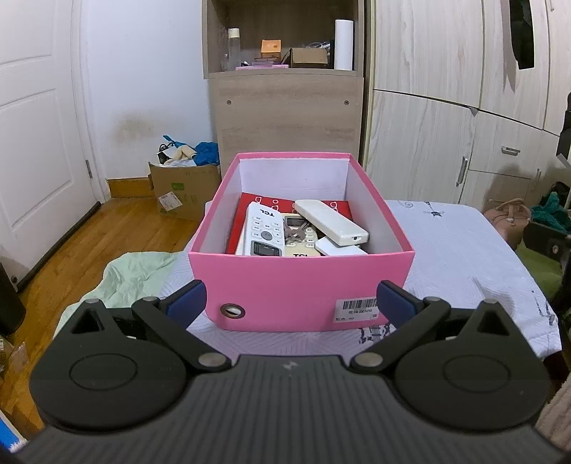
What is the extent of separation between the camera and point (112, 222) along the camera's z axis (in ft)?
3.693

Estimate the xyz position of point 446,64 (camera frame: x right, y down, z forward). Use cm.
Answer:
(47.5, -47.1, 59.2)

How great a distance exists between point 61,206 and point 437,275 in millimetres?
1472

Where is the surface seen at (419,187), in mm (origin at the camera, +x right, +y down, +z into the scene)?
(439, -111, 812)

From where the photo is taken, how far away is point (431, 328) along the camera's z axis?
0.071 m

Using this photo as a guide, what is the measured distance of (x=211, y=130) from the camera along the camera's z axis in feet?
3.741

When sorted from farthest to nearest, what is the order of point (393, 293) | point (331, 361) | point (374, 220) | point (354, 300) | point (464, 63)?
1. point (464, 63)
2. point (374, 220)
3. point (354, 300)
4. point (393, 293)
5. point (331, 361)

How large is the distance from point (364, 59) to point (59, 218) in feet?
4.746

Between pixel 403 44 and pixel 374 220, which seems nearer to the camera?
pixel 374 220

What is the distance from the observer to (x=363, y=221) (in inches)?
15.49

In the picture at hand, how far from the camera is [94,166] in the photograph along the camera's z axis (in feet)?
3.860

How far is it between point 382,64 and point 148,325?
2.589ft

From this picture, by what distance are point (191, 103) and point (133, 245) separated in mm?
680

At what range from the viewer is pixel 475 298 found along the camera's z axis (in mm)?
295

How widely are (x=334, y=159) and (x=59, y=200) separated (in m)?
1.282

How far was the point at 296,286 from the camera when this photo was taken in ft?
0.779

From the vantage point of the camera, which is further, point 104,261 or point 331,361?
point 104,261

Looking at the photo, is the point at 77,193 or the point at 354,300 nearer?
the point at 354,300

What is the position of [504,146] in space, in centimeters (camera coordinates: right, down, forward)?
(77.7, -26.8, 69.6)

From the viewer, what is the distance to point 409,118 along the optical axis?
2.292 ft

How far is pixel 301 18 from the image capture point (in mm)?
810

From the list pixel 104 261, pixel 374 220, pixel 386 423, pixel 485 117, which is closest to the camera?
pixel 386 423

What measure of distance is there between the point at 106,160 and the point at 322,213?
1.409m
